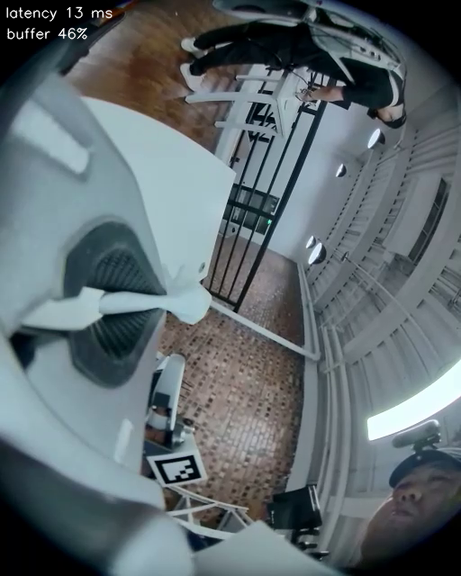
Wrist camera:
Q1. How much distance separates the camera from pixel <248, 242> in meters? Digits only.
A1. 1.63

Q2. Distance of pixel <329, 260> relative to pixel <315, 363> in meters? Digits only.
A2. 3.61

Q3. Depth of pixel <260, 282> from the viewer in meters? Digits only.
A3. 3.36

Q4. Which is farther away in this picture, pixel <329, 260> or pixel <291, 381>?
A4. pixel <329, 260>

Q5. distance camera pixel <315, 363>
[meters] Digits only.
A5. 1.88

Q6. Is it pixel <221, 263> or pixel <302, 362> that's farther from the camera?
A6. pixel <221, 263>

